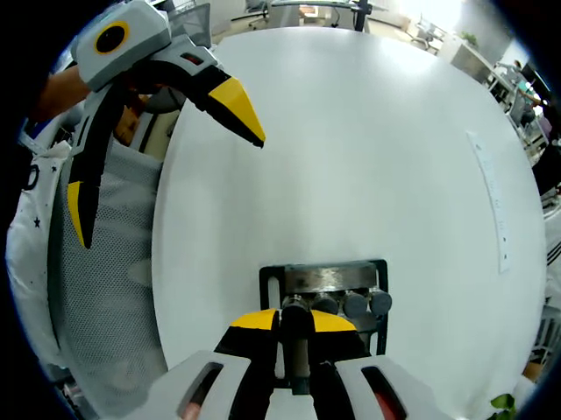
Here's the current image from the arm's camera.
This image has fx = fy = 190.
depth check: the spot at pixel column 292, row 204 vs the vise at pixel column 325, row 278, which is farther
The spot at pixel column 292, row 204
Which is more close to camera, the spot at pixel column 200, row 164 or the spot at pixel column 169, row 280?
The spot at pixel column 169, row 280
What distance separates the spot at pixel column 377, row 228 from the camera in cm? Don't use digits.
Nineteen centimetres
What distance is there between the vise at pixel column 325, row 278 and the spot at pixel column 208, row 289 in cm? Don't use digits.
Thirteen centimetres
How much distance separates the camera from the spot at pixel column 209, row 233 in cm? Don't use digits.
Twenty centimetres
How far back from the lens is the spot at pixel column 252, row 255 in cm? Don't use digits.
Nineteen centimetres
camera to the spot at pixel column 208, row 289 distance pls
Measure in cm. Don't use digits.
Nineteen centimetres
